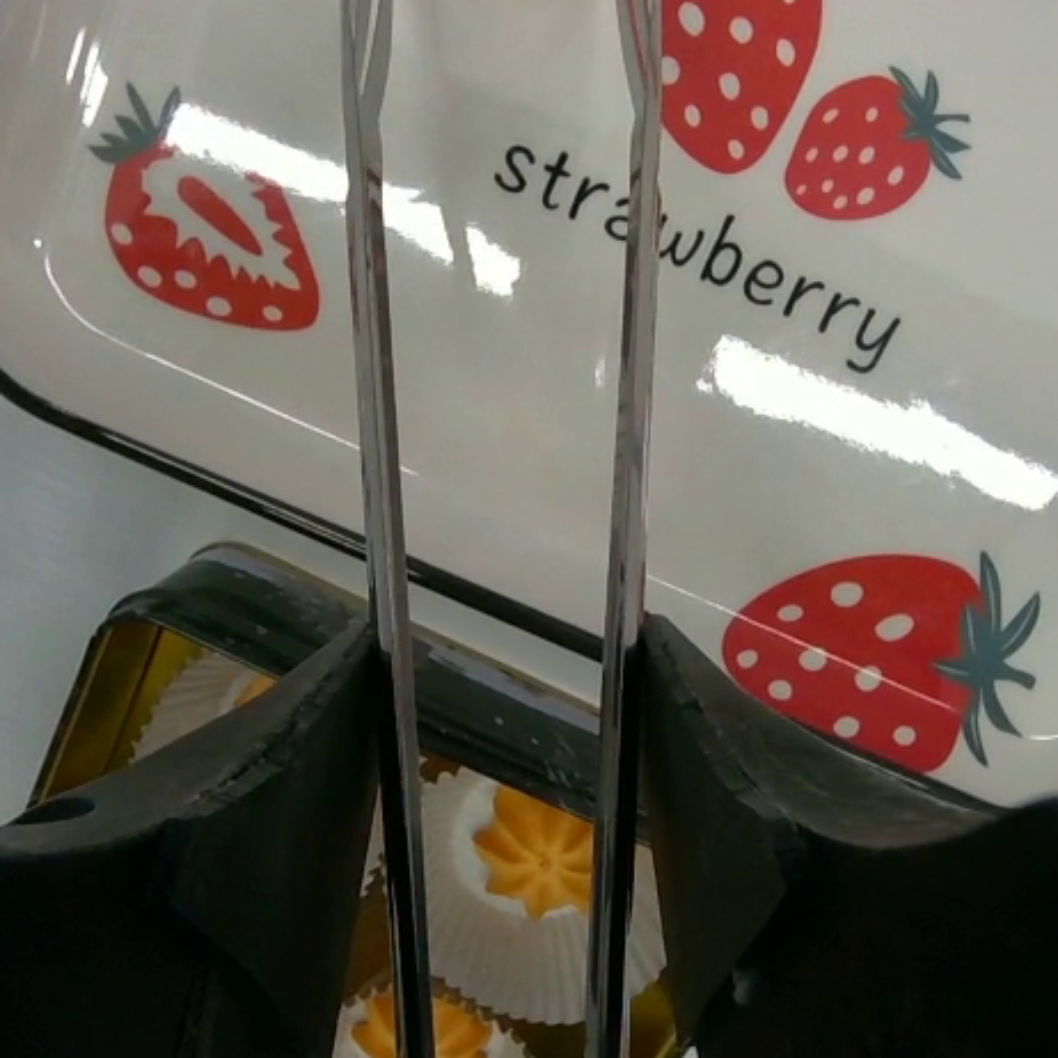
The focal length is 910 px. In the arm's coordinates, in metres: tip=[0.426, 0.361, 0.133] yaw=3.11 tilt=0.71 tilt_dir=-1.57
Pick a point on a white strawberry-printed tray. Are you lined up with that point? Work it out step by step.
White strawberry-printed tray: at (962, 493)
Going straight down, the gripper lands at: (531, 538)
Gap right in the image ≈ 0.113 m
Gap up in the image ≈ 0.012 m
Image right, in the arm's axes = (cos(yaw), sin(yaw)) = (cos(3.11), sin(3.11)) = (-1.000, 0.032)
Image up, in the arm's axes = (-sin(yaw), cos(yaw)) = (-0.032, -1.000)
Move = gap right × image right + gap up × image up = 0.113 × (-1.000, 0.032) + 0.012 × (-0.032, -1.000) = (-0.113, -0.008) m
Goal = tip + move = (0.426, 0.361) + (-0.113, -0.008) = (0.313, 0.353) m
Length of the move = √((-0.113)² + (-0.008)²) = 0.113 m
Lined up (within 0.02 m)? 0.113 ≥ 0.02, so no
